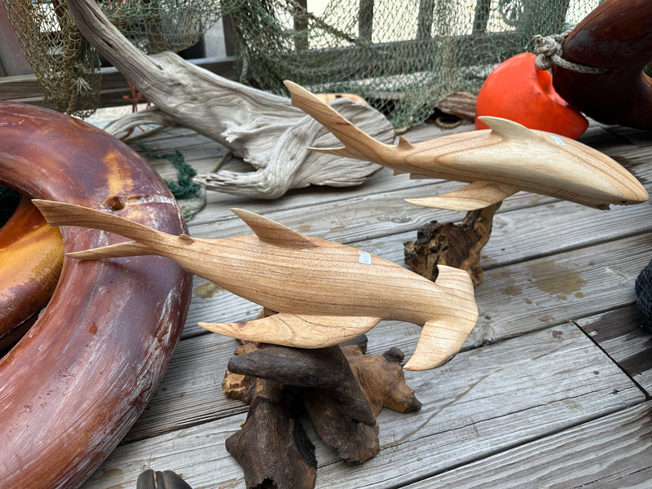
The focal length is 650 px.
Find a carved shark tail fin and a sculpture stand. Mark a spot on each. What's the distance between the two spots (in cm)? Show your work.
Carved shark tail fin: at (95, 220), depth ≈ 74.0 cm
Sculpture stand: at (451, 244), depth ≈ 94.4 cm
Offset in the image plane ≈ 44.5 cm
Depth offset = 94.4 - 74.0 = 20.4 cm
Total distance = √(offset in the image plane² + depth offset²) = √(44.5² + 20.4²) = 49.0 cm
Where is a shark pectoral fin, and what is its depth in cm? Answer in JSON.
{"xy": [297, 328], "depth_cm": 68.1}
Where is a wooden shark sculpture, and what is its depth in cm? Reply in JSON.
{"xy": [301, 284], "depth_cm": 68.9}
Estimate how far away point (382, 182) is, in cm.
126.3
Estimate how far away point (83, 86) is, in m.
1.200
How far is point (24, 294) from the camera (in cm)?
82.4
